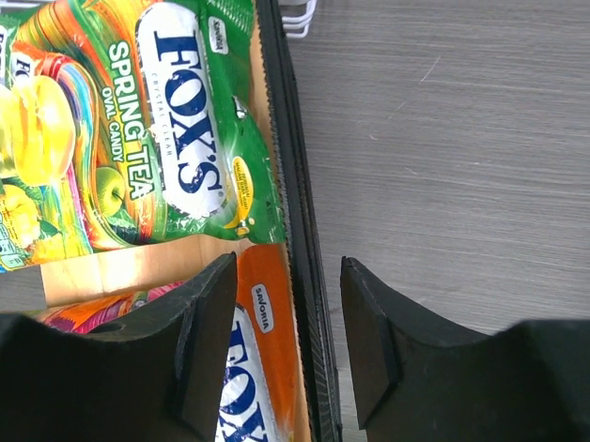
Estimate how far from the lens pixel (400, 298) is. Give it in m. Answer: 0.096 metres.
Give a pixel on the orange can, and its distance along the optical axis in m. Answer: No orange can in this image.
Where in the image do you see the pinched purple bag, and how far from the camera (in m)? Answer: Not visible.
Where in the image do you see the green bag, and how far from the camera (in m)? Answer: (144, 136), 0.171 metres
